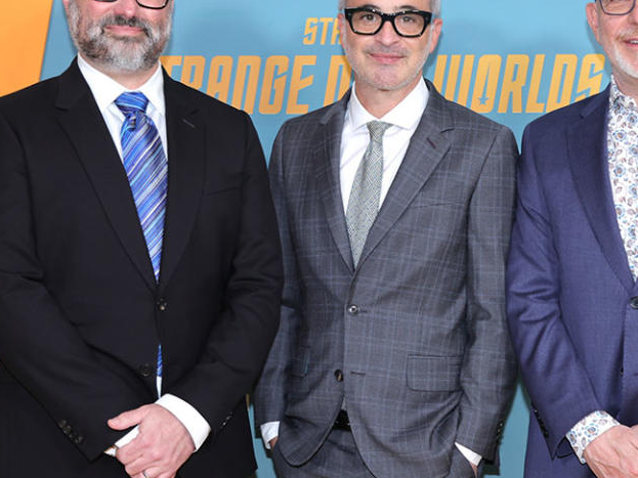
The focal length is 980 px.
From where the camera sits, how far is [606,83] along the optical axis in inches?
132

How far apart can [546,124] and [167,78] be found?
3.28ft

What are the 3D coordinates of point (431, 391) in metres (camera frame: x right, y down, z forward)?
(0.28, 0.38, 2.44)

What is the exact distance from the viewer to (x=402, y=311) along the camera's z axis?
8.01 feet

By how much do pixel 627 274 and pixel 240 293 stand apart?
94 centimetres

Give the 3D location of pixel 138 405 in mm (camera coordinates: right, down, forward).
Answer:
(-412, 382, 2278)

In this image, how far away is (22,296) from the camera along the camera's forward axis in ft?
7.25

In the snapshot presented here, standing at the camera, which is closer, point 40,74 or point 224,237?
point 224,237

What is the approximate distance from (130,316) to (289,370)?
0.53 m

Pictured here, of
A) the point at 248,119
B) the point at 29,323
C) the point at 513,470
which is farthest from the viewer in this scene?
the point at 513,470

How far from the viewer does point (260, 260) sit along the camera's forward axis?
8.07 feet

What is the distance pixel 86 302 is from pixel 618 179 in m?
1.30

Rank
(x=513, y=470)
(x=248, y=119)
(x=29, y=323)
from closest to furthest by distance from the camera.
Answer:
(x=29, y=323)
(x=248, y=119)
(x=513, y=470)

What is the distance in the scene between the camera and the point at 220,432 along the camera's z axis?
2436 mm

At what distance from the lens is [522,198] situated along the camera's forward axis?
249cm

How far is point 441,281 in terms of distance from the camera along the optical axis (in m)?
2.47

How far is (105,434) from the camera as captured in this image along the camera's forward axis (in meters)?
2.20

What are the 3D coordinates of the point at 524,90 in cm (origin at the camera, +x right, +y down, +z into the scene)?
(71, -51, 336)

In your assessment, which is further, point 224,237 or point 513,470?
point 513,470

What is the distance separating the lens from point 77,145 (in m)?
2.32

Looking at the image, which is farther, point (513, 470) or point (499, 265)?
point (513, 470)

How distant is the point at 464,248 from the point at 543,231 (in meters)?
0.21

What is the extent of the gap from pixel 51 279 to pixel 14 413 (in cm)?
32
